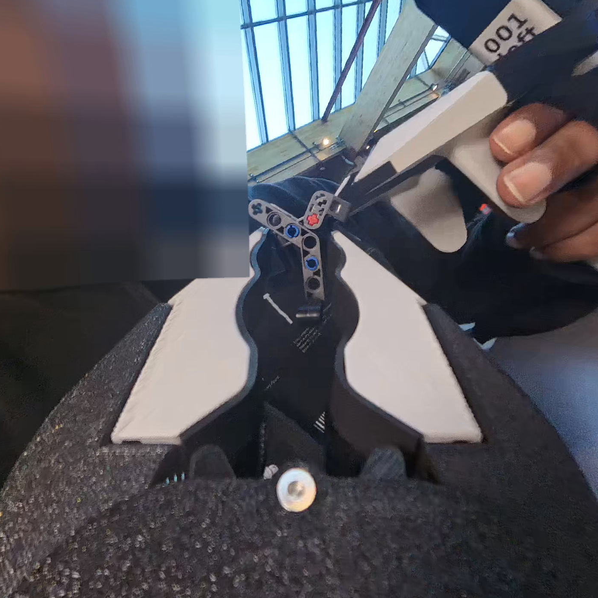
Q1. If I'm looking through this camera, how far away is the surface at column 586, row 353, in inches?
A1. around 8.8in

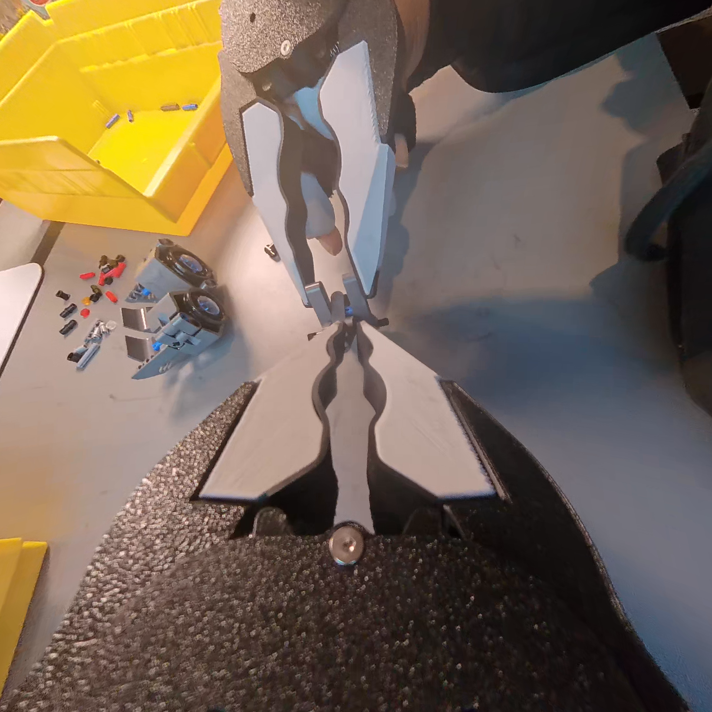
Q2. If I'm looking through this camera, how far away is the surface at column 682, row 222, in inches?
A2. around 5.7in

